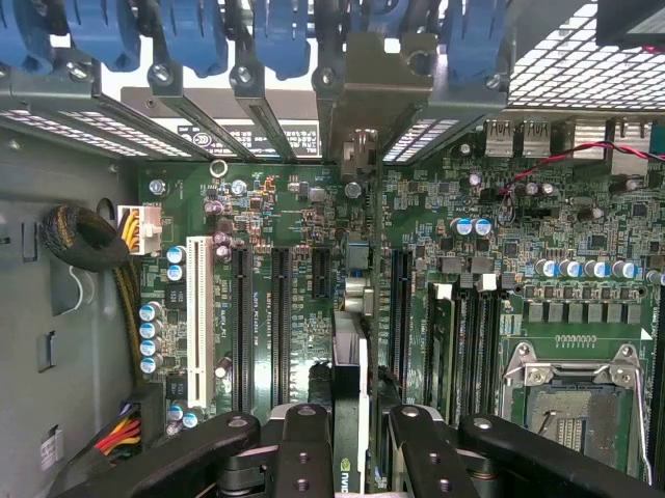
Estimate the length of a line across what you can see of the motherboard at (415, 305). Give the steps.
Physical size ≈ 27.4 cm
Edges: (141, 290), (658, 320)
Apparent size = √((658 - 141)² + (320 - 290)²) = 518 px
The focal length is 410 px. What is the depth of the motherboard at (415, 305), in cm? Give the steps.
Distance = focal length · physical size / apparent size = 410 · 27.4 / 518 = 21.7 cm
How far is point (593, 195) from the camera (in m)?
0.211
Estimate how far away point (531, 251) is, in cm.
21.3
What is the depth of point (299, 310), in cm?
21.4
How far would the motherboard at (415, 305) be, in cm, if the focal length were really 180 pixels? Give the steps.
Distance = focal length · physical size / apparent size = 180 · 27.4 / 518 = 9.5 cm
